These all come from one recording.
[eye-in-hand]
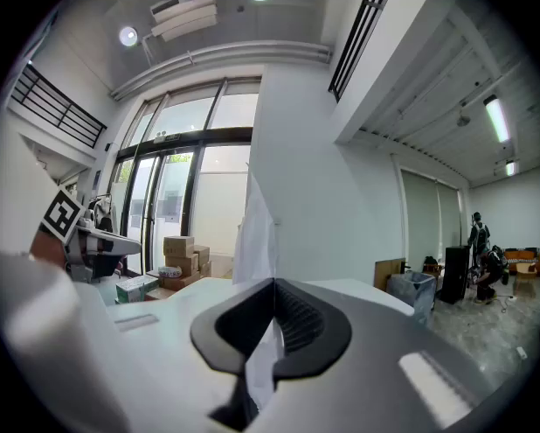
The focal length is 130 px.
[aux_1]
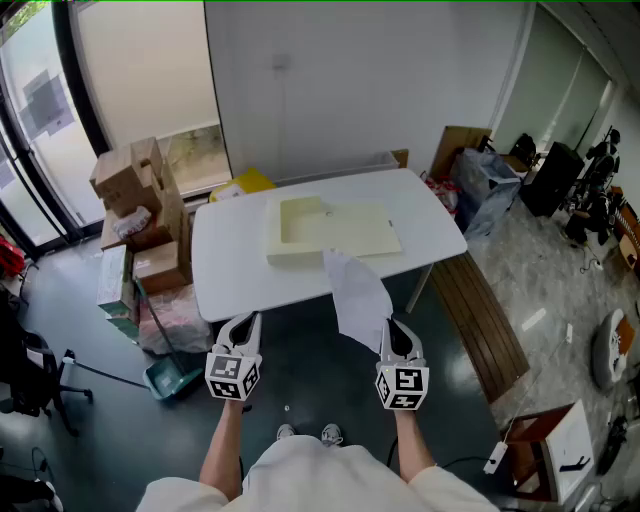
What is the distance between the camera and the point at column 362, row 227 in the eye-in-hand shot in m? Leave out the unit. 1.47
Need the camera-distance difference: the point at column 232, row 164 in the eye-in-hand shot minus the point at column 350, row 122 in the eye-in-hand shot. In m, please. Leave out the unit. 0.77
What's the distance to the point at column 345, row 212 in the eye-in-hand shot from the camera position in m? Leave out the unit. 1.50
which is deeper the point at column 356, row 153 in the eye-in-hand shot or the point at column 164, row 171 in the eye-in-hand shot point at column 164, row 171 in the eye-in-hand shot
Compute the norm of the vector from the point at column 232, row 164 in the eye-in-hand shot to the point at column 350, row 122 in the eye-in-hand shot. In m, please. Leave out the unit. 1.75
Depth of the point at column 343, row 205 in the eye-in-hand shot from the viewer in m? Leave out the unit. 1.51
